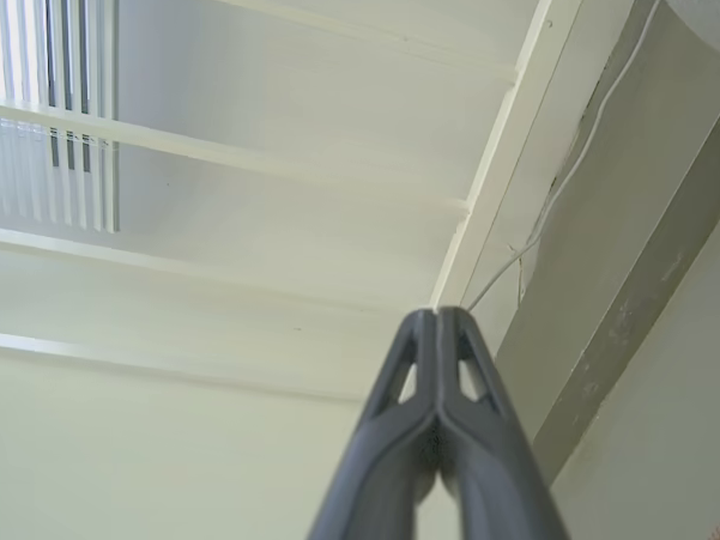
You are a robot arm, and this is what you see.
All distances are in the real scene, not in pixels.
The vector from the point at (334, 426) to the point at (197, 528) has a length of 26 centimeters.
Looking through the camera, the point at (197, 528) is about 93 centimeters away.
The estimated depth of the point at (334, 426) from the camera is 101 centimeters.
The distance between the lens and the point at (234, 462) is 96 centimeters.
